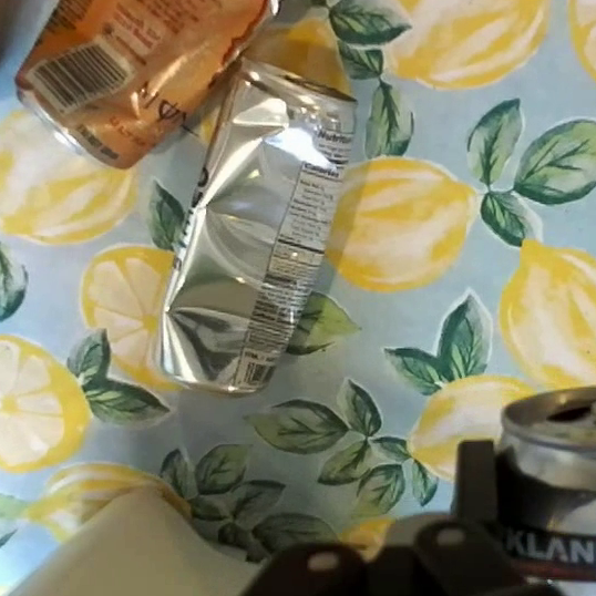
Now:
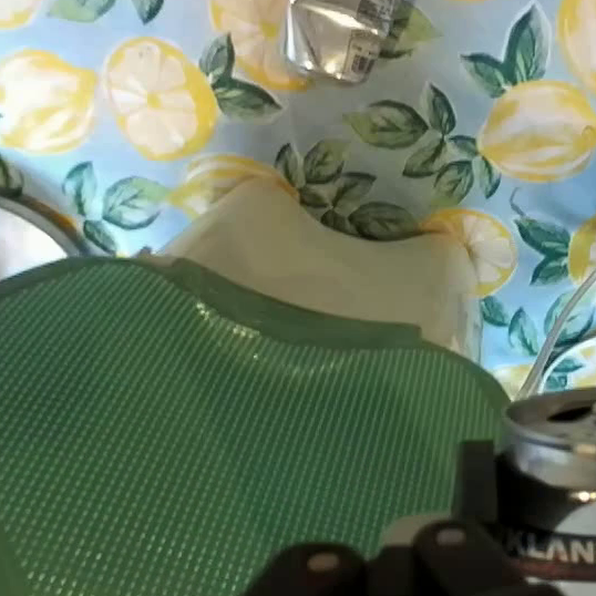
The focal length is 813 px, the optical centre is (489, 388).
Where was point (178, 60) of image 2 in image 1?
[42, 360]
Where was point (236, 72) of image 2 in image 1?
[112, 372]
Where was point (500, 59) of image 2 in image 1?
[432, 353]
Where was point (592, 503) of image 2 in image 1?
moved
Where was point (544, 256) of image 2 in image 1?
hidden
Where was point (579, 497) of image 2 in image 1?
moved
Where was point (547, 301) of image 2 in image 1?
out of view
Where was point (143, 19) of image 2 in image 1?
out of view
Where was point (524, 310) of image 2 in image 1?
out of view
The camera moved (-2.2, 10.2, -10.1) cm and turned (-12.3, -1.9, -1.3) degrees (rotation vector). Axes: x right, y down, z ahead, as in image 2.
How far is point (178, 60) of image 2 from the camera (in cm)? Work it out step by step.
Match in image 1: (42, 360)
Lens distortion: small
Corrected for the turn = (42, 360) rotated by (12.3, 1.9, 1.3) degrees = (66, 173)
Shift in y = 173 - 60 = 113 px
Pixels from centre = 173 - 388 = -215 px
Depth = (focal length × move down - pixels from centre × move ahead) / shift = (813 × 10.2 - (-215) × (-10.1)) / 113 = (8292.6 - 2171.5) / 113 = 6121.1 / 113 = 54.2 cm
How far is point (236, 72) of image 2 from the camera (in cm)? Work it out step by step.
Match in image 1: (112, 372)
Lens distortion: small
Corrected for the turn = (112, 372) rotated by (12.3, 1.9, 1.3) degrees = (137, 187)
Shift in y = 187 - 72 = 115 px
Pixels from centre = 187 - 388 = -201 px
Depth = (focal length × move down - pixels from centre × move ahead) / shift = (813 × 10.2 - (-201) × (-10.1)) / 115 = (8292.6 - 2030.1) / 115 = 6262.5 / 115 = 54.5 cm
